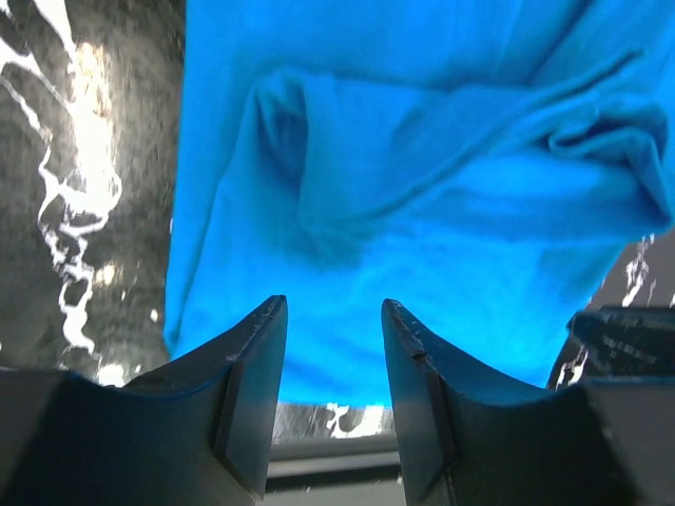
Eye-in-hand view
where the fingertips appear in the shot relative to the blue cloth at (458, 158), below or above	below
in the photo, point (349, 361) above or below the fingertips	below
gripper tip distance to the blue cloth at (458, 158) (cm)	7.8
